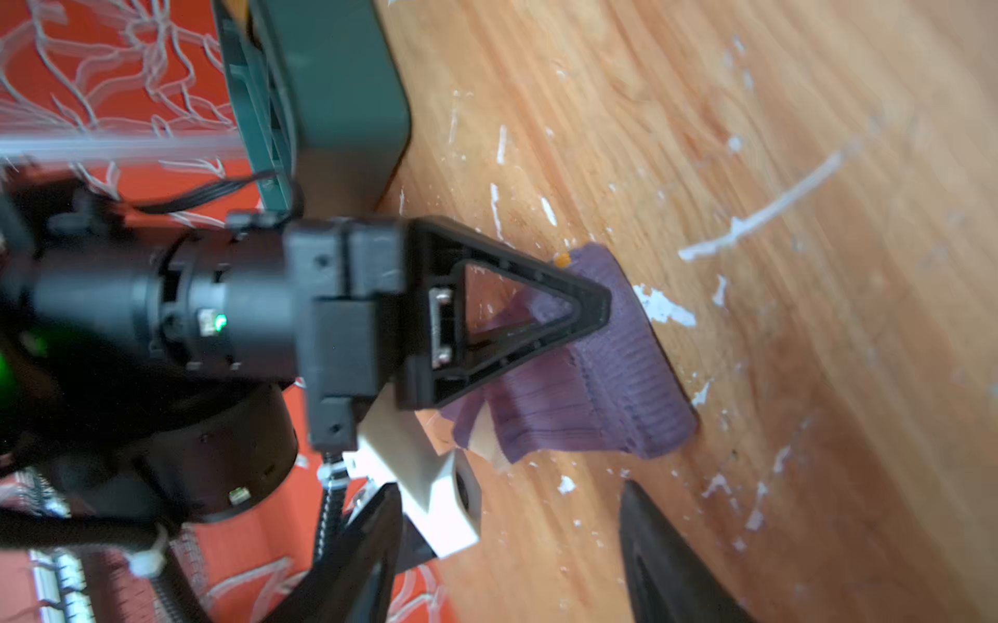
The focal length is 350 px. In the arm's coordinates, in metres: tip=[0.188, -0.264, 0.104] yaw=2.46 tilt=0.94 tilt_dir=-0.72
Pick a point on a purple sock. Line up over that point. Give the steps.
Purple sock: pixel (609, 388)
Spot straight below the gripper: (675, 377)
Gap right in the picture ≈ -0.020 m
Gap up in the picture ≈ -0.011 m
Picture right, in the arm's axes = (cos(yaw), sin(yaw)) = (cos(2.46), sin(2.46)) = (-0.777, 0.630)
Picture up, in the arm's axes = (-sin(yaw), cos(yaw)) = (-0.630, -0.777)
Move = gap right * picture right + gap up * picture up = -0.020 * (-0.777, 0.630) + (-0.011) * (-0.630, -0.777) = (0.022, -0.004) m
New position = tip + move = (0.188, -0.264) + (0.022, -0.004) = (0.210, -0.268) m
Distance to move = sqrt(0.022^2 + (-0.004)^2) = 0.022 m
Lined up already (within 0.02 m)? 0.022 >= 0.02, so no
